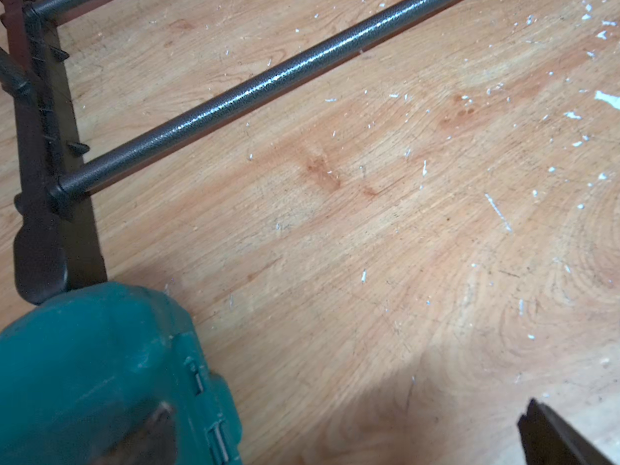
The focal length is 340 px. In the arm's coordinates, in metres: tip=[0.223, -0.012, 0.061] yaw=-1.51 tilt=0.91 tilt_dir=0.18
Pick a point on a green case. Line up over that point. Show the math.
Green case: at (33, 410)
Where the gripper would land: (356, 415)
Offset right in the picture ≈ -0.097 m
Offset up in the picture ≈ 0.003 m
Picture right, in the arm's axes = (cos(yaw), sin(yaw)) = (cos(-1.51), sin(-1.51)) = (0.061, -0.998)
Picture up, in the arm's axes = (-sin(yaw), cos(yaw)) = (0.998, 0.061)
Move = offset right × picture right + offset up × picture up = -0.097 × (0.061, -0.998) + 0.003 × (0.998, 0.061) = (-0.003, 0.097) m
New position = tip + move = (0.223, -0.012) + (-0.003, 0.097) = (0.220, 0.085) m
Distance to move = √((-0.003)² + 0.097²) = 0.097 m
Lined up already (within 0.02 m)? 0.097 ≥ 0.02, so no
